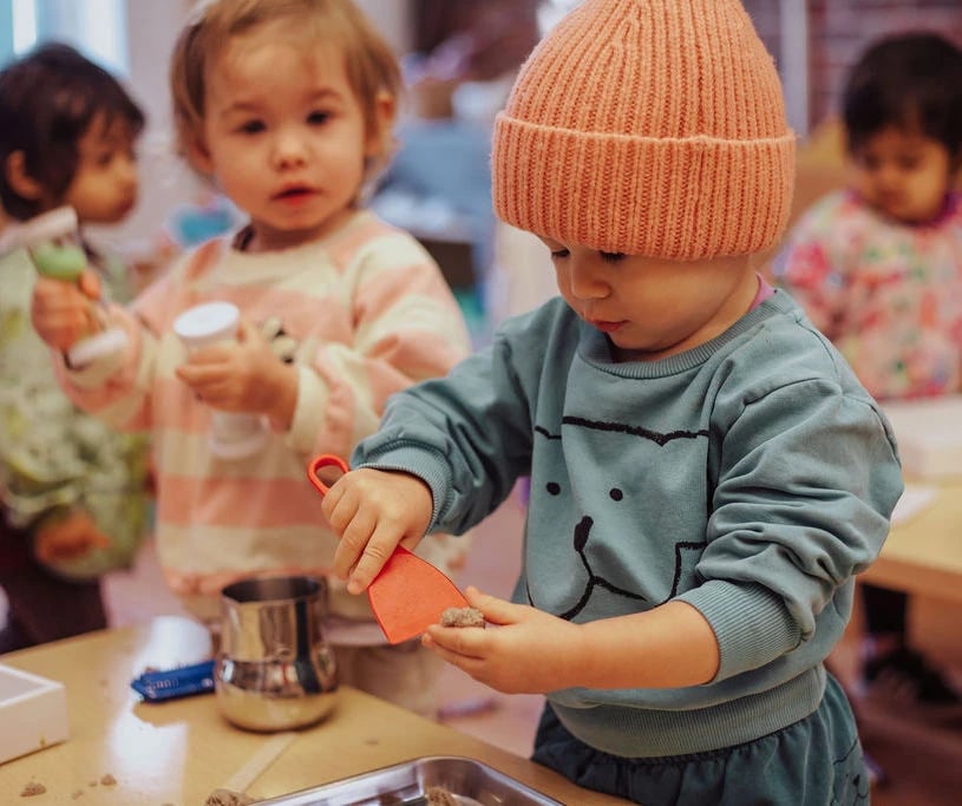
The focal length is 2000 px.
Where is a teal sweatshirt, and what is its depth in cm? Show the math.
Position in the image: (668, 499)
Edges: (432, 381), (848, 598)
Apparent size = √((848 − 432)² + (598 − 381)²) = 469 px
Actual size ≈ 26.5 cm
Depth = focal length × actual size / apparent size = 2000 × 26.5 / 469 = 113.0 cm
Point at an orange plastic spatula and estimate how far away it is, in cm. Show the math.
Position in the image: (401, 581)
Edges: (314, 458), (430, 623)
Apparent size = √((430 − 314)² + (623 − 458)²) = 202 px
Actual size ≈ 11.1 cm
Depth = focal length × actual size / apparent size = 2000 × 11.1 / 202 = 109.9 cm
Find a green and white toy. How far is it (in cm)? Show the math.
Position in the image: (69, 268)
Edges: (43, 214), (102, 356)
Apparent size = √((102 − 43)² + (356 − 214)²) = 154 px
Actual size ≈ 10.8 cm
Depth = focal length × actual size / apparent size = 2000 × 10.8 / 154 = 140.3 cm
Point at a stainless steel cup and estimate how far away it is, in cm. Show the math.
Position in the image: (274, 654)
Edges: (274, 577), (275, 729)
Apparent size = √((275 − 274)² + (729 − 577)²) = 152 px
Actual size ≈ 9.6 cm
Depth = focal length × actual size / apparent size = 2000 × 9.6 / 152 = 126.3 cm
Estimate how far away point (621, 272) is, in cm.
111.4
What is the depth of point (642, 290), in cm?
111.4
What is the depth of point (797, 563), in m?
1.046
